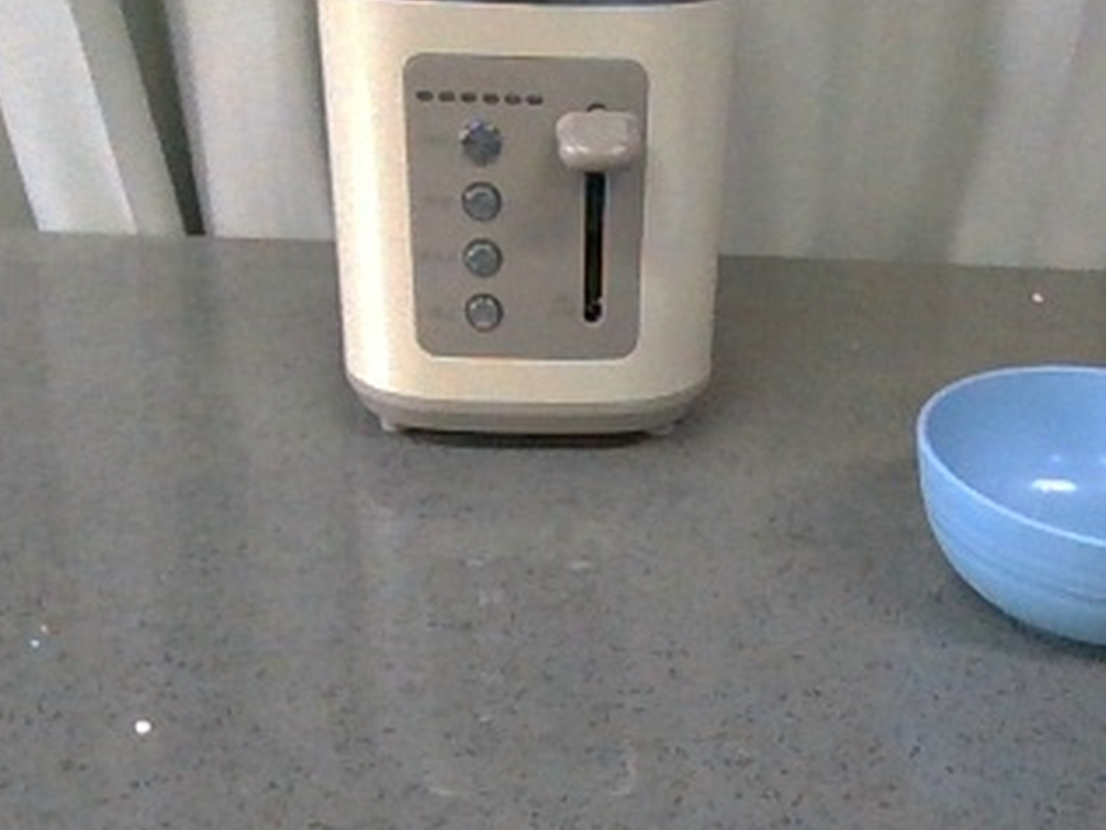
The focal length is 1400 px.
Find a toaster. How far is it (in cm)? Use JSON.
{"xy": [526, 43], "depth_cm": 47.9}
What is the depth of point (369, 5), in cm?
47.6
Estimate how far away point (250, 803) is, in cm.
38.6
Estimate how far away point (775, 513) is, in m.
0.539
